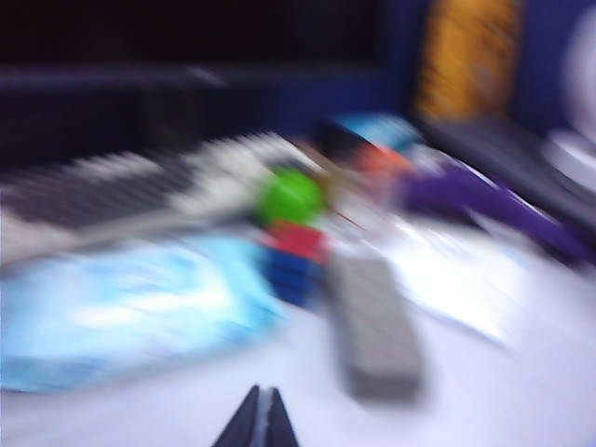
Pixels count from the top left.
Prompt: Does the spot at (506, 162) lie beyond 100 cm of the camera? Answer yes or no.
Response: no

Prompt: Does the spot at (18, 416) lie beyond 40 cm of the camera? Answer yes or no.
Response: no

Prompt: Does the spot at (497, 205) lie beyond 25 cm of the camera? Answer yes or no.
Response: yes

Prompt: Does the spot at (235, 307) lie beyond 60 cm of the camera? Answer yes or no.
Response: no

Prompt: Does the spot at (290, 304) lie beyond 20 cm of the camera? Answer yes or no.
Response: yes

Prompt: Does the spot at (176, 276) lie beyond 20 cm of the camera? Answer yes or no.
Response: yes

